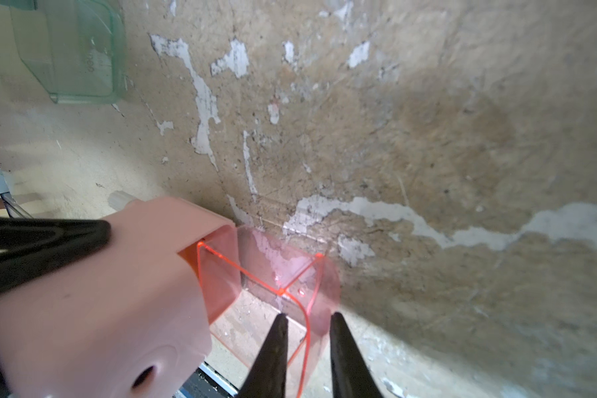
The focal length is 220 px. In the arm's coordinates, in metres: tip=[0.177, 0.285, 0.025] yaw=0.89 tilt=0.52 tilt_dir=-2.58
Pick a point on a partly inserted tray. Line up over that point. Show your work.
Partly inserted tray: at (314, 292)
Where the gripper would land: (325, 298)
Offset right in the image: about -0.005 m
Offset up in the image: about 0.001 m
Image right, in the arm's axes = (cos(yaw), sin(yaw)) = (cos(0.89), sin(0.89)) = (0.629, 0.777)
Image up, in the arm's axes = (-sin(yaw), cos(yaw)) = (-0.777, 0.629)
Move = offset right * image right + offset up * image up = -0.005 * (0.629, 0.777) + 0.001 * (-0.777, 0.629) = (-0.004, -0.003) m
Goal = tip + move = (0.177, 0.285) + (-0.004, -0.003) = (0.173, 0.282) m
Length of the move = sqrt((-0.004)^2 + (-0.003)^2) = 0.005 m
Lined up before moving (within 0.02 m)? 0.005 < 0.02, so yes
